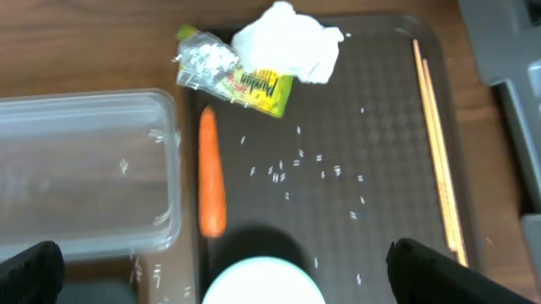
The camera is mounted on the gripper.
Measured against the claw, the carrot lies left.
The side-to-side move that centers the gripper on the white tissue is 6 centimetres to the right.
